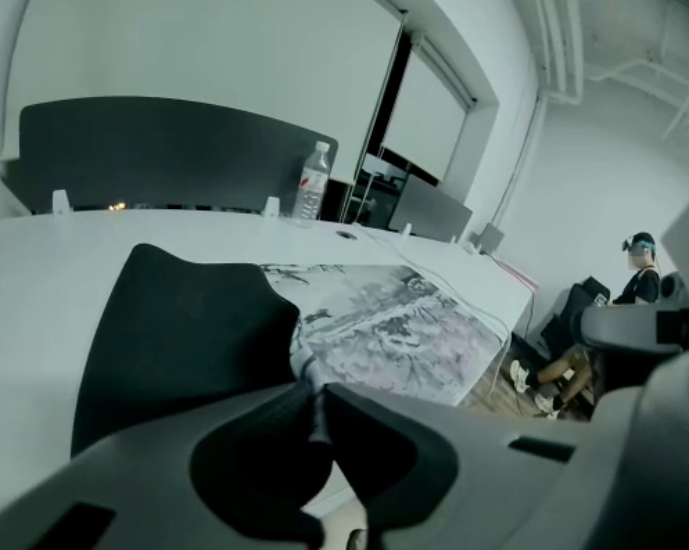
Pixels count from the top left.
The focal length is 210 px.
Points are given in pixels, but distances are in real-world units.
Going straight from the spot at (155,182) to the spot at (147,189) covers 2.5 cm.
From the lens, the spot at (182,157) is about 34.3 cm away.
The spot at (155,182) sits 33.3 cm from the camera.
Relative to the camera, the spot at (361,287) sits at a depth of 36.7 cm.
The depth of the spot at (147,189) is 32.7 cm.
